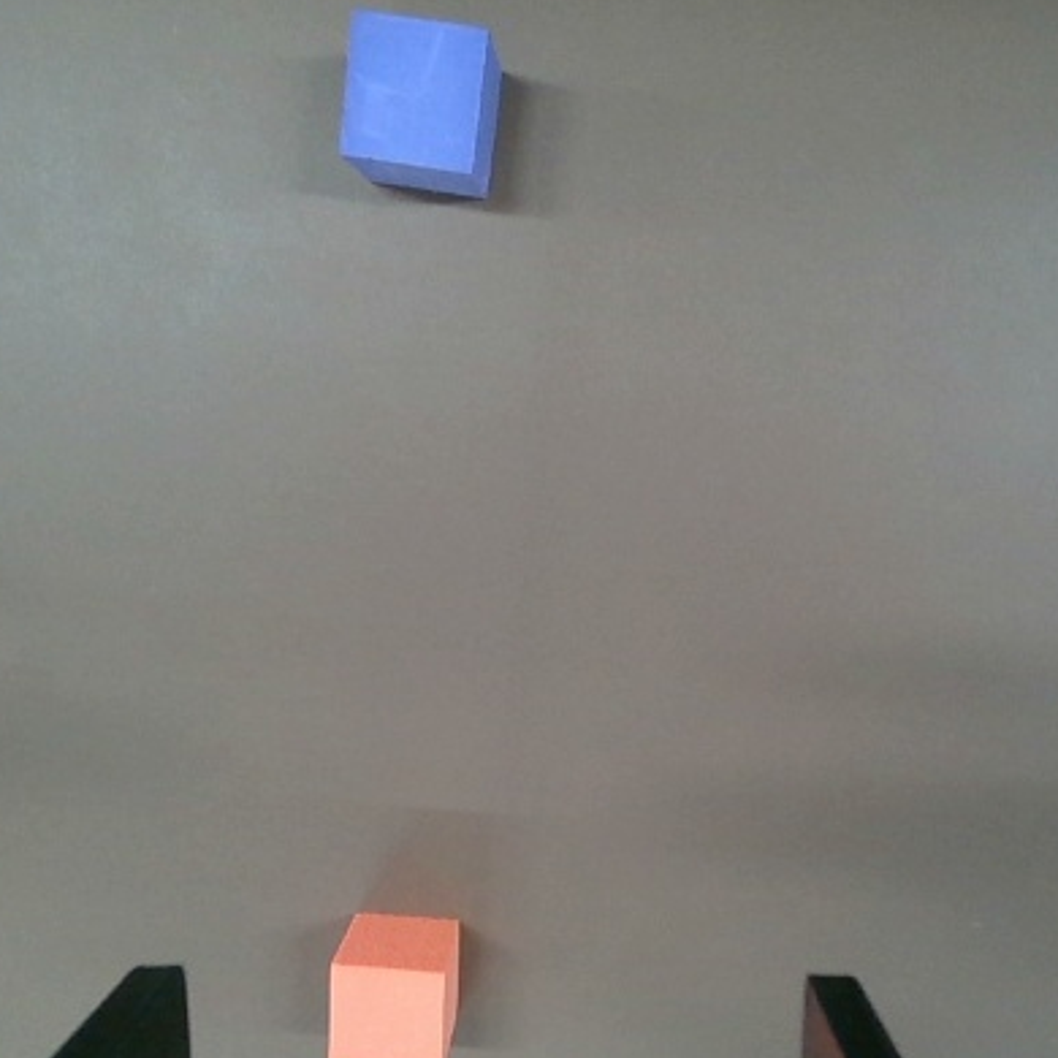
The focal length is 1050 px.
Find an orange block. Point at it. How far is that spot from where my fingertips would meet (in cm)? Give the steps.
Where the fingertips would meet: pixel (504, 994), depth: about 16.4 cm
Orange block: pixel (392, 994), depth: about 54.4 cm
Forward = object depth - fingertip depth = 54.4 - 16.4 = 38.0 cm
Right of the fingertips: about -8.4 cm
Down from the fingertips: about 13.9 cm
Straight-line distance = sqrt(forward^2 + right^2 + down^2) = sqrt(38.0^2 + (-8.4)^2 + 13.9^2) = 41.3 cm
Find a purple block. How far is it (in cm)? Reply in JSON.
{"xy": [419, 107], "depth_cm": 45.3}
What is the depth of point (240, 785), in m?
0.58
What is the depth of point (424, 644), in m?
0.56
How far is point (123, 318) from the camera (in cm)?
53.0
